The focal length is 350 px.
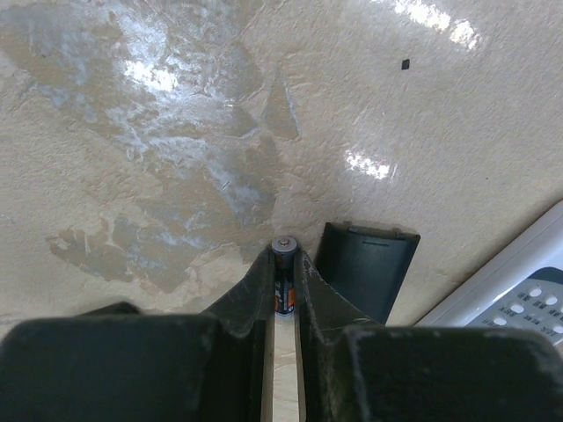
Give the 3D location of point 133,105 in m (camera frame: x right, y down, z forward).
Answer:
(-0.052, -0.037, 0.115)

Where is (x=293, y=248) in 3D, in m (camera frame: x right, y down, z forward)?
(0.002, 0.013, 0.140)

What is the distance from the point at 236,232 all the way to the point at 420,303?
0.313 feet

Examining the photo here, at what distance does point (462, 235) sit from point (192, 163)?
0.112m

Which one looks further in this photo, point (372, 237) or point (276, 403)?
point (276, 403)

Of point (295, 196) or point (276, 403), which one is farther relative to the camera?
point (276, 403)

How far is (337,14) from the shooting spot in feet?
0.327

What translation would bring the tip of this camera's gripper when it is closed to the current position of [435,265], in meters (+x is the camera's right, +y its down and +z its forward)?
(0.067, 0.004, 0.003)

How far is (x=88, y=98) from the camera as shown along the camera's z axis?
0.114 meters

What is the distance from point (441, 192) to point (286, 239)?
63 millimetres

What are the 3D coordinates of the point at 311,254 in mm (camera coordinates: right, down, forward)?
(10, 16, 150)

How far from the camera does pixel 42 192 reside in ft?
0.438

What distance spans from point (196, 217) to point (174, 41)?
0.064 meters

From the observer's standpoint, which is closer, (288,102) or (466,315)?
(288,102)

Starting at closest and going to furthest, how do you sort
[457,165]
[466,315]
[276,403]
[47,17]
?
[47,17] → [457,165] → [466,315] → [276,403]

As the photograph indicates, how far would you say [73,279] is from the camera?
0.523 feet

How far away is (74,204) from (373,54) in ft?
0.407

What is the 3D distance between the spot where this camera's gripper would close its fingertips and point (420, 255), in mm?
59

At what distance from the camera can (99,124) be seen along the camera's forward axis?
0.118 metres

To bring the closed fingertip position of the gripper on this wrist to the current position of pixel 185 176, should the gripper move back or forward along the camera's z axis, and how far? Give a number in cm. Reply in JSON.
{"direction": "back", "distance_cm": 2.0}

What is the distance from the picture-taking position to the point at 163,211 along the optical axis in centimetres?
13.8

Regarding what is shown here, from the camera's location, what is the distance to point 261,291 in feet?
0.319

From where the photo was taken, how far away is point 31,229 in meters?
0.144

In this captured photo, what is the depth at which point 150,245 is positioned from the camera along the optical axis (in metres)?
0.148

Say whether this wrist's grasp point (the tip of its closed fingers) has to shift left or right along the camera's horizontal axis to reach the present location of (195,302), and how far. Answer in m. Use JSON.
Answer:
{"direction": "left", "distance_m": 0.044}

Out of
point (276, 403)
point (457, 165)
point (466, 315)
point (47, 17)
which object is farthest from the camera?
point (276, 403)

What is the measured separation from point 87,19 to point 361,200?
10.7cm
